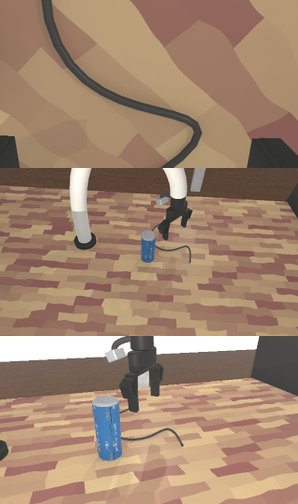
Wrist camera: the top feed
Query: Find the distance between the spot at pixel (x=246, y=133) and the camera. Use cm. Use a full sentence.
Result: From the viewpoint of this photo, the spot at pixel (x=246, y=133) is 22.4 cm away.
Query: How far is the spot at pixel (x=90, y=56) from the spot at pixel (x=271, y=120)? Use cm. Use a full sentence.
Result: The real-world distance between the spot at pixel (x=90, y=56) and the spot at pixel (x=271, y=120) is approximately 14.2 cm.
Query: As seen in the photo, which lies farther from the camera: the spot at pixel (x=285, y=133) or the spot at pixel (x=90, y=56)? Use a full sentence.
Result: Of the spot at pixel (x=285, y=133) and the spot at pixel (x=90, y=56), the one sitting further away is the spot at pixel (x=285, y=133).
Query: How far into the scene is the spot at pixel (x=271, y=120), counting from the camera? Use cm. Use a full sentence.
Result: From the viewpoint of this photo, the spot at pixel (x=271, y=120) is 22.1 cm away.
